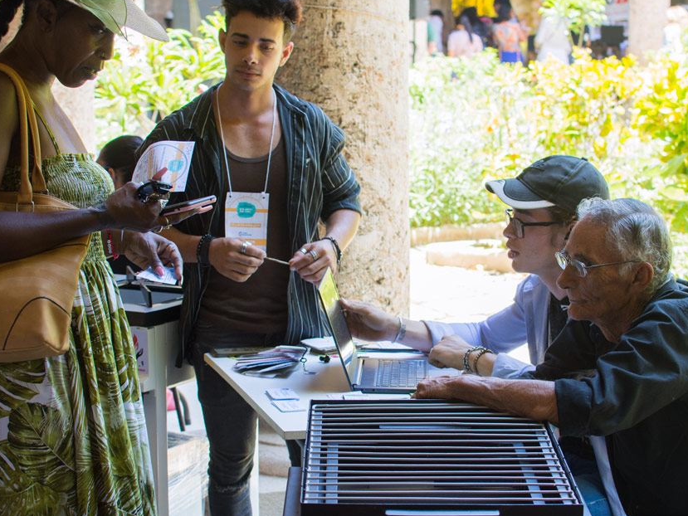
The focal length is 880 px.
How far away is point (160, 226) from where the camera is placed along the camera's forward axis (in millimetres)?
1942

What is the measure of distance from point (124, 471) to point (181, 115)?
124 cm

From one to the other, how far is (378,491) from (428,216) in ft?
30.0

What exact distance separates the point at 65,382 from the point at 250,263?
0.75 meters

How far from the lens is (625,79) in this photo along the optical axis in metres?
6.32

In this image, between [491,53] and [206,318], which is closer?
[206,318]

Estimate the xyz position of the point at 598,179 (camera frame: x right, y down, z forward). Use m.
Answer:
(0.71, -0.22, 2.46)

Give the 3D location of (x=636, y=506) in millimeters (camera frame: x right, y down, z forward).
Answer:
(636, 540, 1923)

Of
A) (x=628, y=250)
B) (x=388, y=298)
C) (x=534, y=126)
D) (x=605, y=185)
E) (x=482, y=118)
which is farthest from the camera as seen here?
(x=482, y=118)

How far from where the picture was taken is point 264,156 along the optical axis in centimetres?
276

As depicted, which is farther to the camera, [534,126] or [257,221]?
[534,126]

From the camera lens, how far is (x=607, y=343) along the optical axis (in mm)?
2098

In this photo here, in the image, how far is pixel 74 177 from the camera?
192 cm

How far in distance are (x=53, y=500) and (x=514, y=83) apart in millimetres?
8730

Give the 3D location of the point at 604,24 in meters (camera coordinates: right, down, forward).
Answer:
(6.01, -5.39, 20.34)

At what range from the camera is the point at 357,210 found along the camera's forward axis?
2.96 meters

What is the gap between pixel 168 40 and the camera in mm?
2079

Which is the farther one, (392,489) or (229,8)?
(229,8)

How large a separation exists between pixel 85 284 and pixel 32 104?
403mm

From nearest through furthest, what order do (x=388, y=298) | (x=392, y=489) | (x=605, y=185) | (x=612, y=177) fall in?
(x=392, y=489) → (x=605, y=185) → (x=388, y=298) → (x=612, y=177)

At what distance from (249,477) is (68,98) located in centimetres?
392

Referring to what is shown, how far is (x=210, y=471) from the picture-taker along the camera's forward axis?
2811mm

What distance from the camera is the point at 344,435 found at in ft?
5.35
